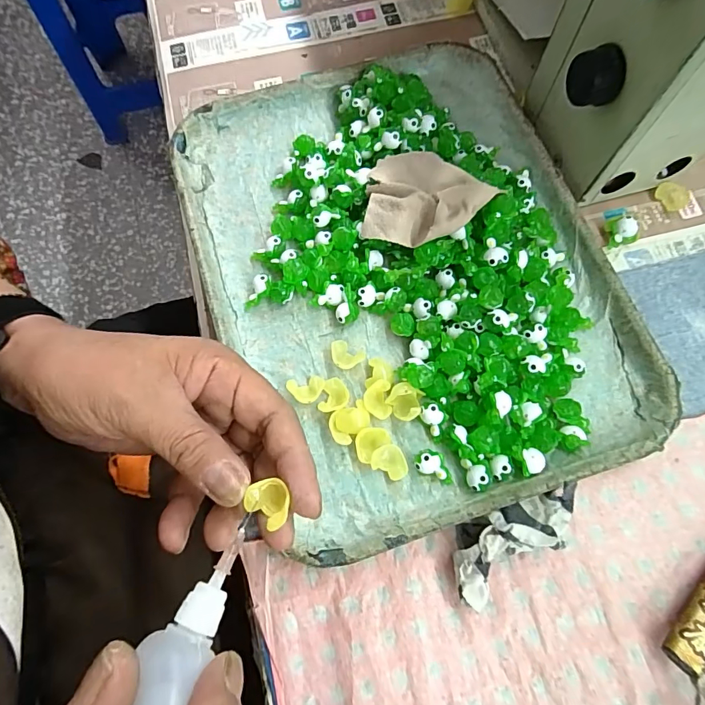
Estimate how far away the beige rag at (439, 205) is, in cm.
30.1
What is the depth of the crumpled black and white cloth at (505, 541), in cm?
25.4
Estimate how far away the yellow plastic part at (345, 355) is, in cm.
29.4
